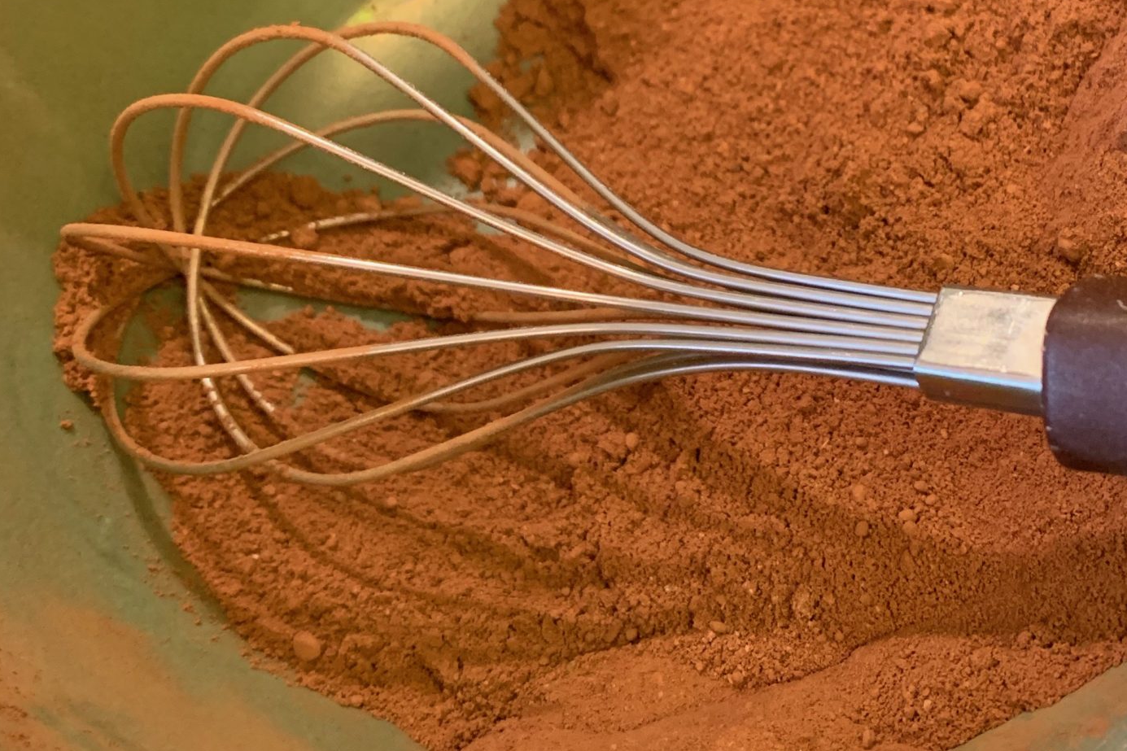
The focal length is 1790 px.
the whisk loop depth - 10.0 in
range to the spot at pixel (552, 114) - 12.3 in
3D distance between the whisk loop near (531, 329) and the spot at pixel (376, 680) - 2.1 in
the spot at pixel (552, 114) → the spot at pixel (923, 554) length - 4.3 in
